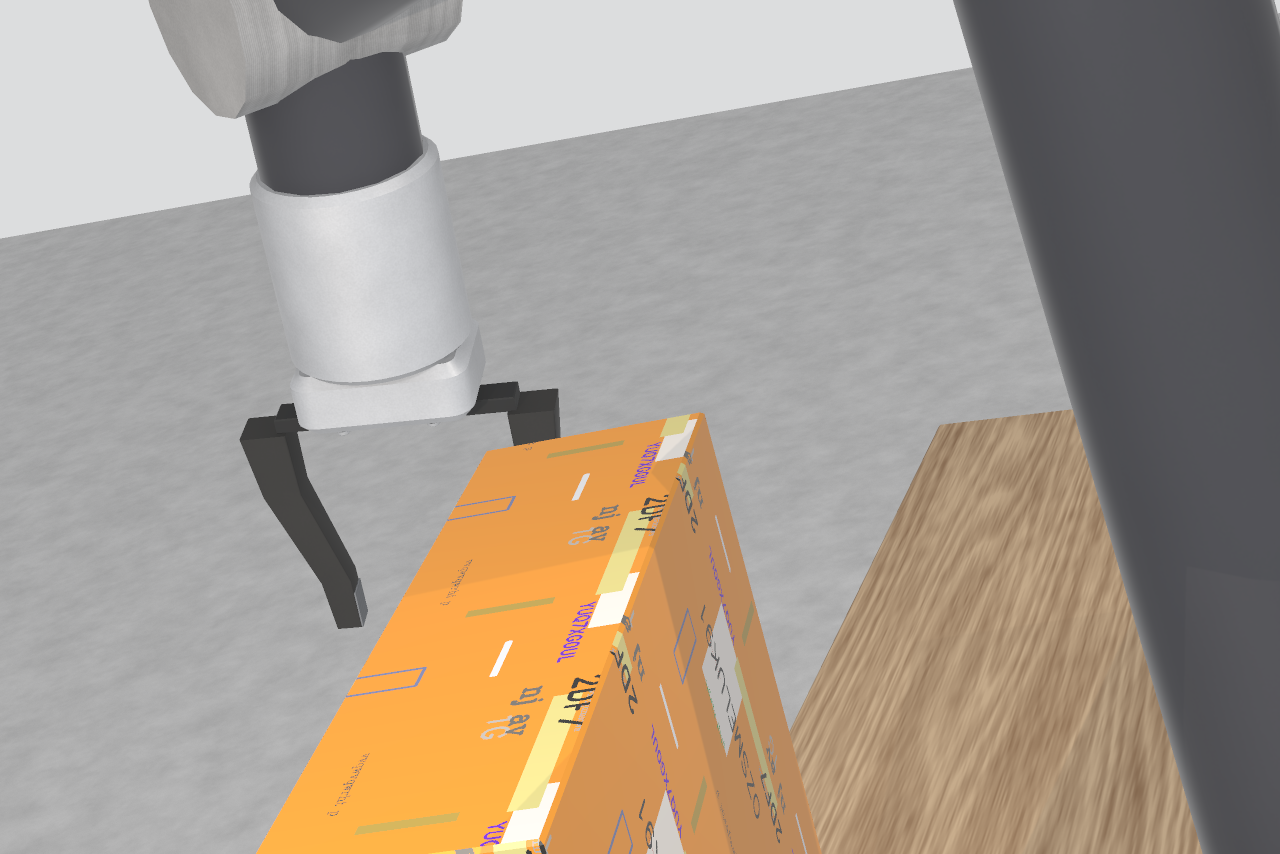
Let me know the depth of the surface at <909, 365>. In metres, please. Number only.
3.47
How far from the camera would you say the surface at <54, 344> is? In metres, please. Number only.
4.91
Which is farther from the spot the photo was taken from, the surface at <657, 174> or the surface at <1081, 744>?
surface at <657, 174>
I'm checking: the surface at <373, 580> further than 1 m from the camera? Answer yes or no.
yes
